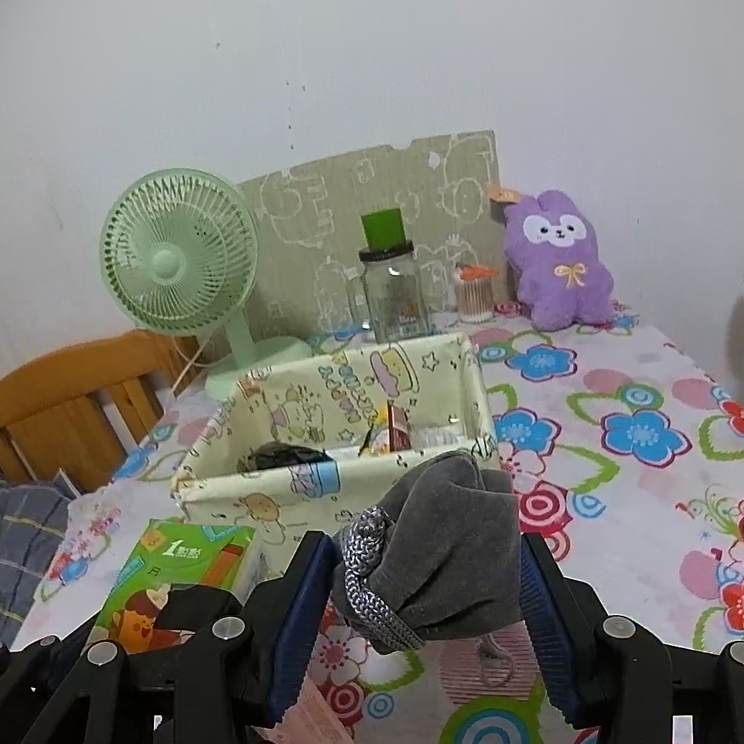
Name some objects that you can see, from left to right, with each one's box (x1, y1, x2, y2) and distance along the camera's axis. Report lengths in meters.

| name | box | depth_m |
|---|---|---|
| green tissue pack | [86, 520, 270, 654] | 0.136 |
| green fan | [100, 169, 311, 400] | 0.414 |
| glass jar | [359, 241, 429, 343] | 0.532 |
| toothpick container | [453, 268, 493, 323] | 0.609 |
| purple plush toy | [503, 190, 614, 331] | 0.540 |

